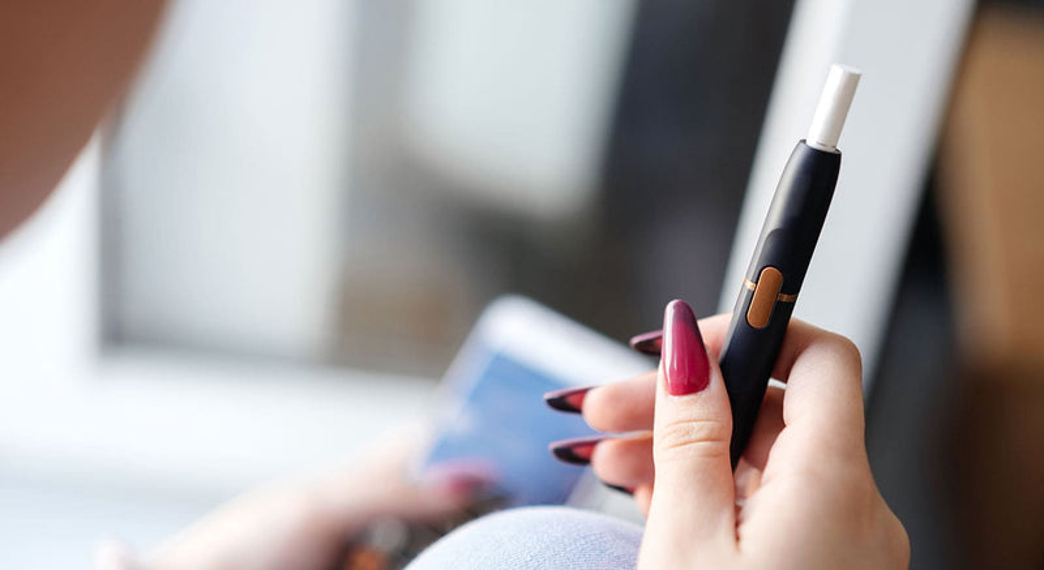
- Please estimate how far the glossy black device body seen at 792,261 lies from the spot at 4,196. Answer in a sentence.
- Measured point to point, the glossy black device body seen at 792,261 and the spot at 4,196 are 7.3 inches apart.
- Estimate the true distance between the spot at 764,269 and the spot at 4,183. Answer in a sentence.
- Taking depth into account, the spot at 764,269 and the spot at 4,183 are 7.1 inches apart.
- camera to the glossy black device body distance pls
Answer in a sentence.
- In camera coordinates, the glossy black device body has a depth of 11.1 inches.
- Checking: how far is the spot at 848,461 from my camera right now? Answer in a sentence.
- The spot at 848,461 has a depth from the camera of 10.9 inches.
